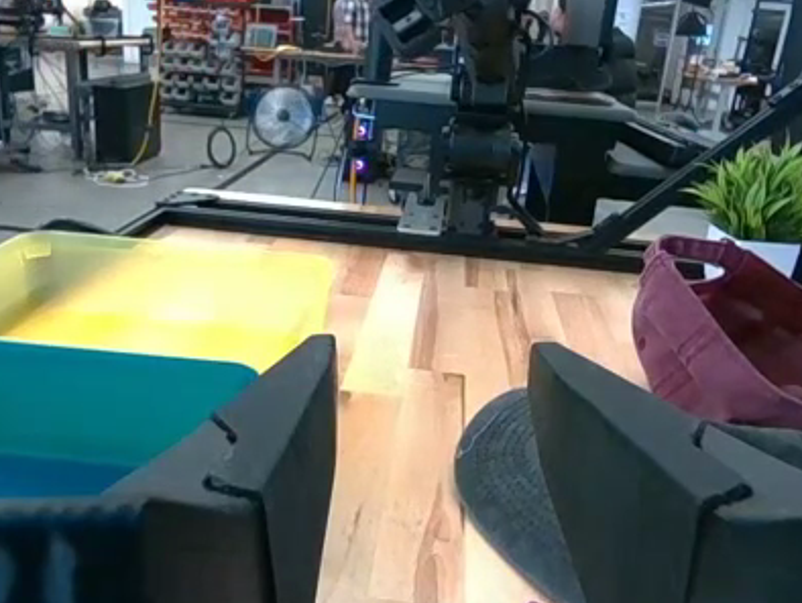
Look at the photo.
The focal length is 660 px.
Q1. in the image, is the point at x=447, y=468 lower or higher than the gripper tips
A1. The point at x=447, y=468 is lower in the image.

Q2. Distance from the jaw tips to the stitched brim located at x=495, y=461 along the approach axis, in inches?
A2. The stitched brim located at x=495, y=461 is 8.0 inches ahead.

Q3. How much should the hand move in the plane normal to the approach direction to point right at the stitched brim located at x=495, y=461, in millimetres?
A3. The sideways and vertical offset from the gripper's axis to the stitched brim located at x=495, y=461 is 51 millimetres right and 174 millimetres down.

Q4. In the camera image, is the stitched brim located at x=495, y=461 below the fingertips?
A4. Yes.

